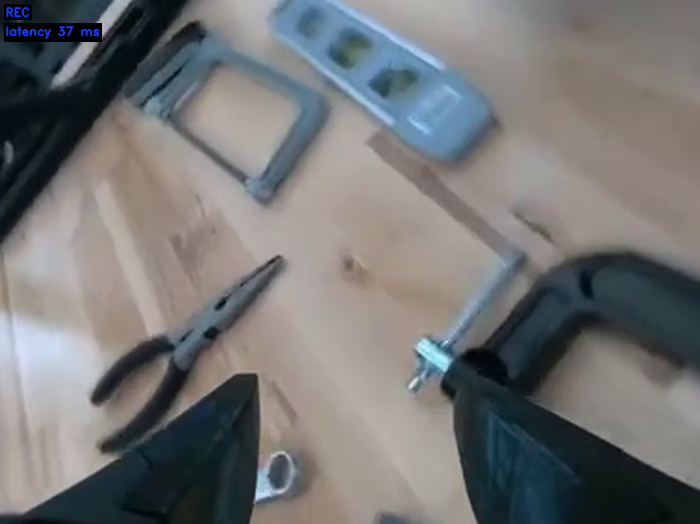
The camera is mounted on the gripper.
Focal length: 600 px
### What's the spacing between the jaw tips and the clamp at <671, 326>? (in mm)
roughly 133mm

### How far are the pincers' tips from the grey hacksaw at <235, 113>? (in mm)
roughly 352mm

